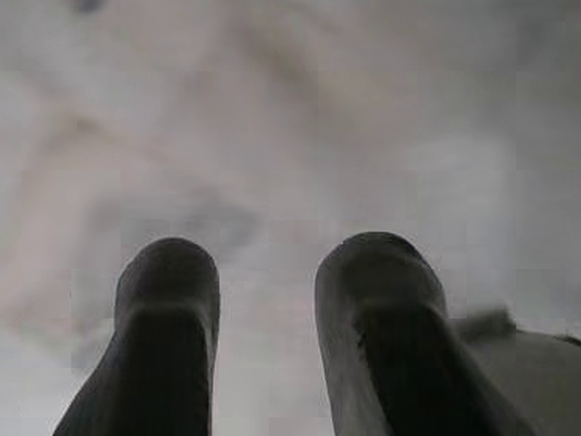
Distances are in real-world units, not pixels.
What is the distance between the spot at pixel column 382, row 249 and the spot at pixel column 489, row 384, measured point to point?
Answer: They're about 1.1 inches apart.
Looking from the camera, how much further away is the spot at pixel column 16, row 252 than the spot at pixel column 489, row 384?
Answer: Roughly 22.8 inches.
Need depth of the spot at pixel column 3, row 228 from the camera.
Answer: Roughly 25.9 inches.
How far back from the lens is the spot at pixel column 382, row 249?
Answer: Somewhere near 3.7 inches.
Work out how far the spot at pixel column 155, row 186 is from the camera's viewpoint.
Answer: Approximately 24.5 inches.
